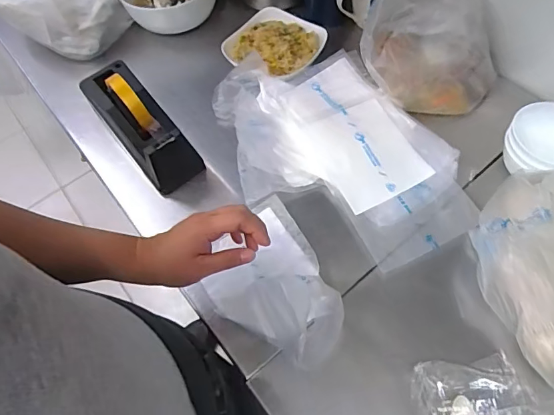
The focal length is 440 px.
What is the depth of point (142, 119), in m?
0.607
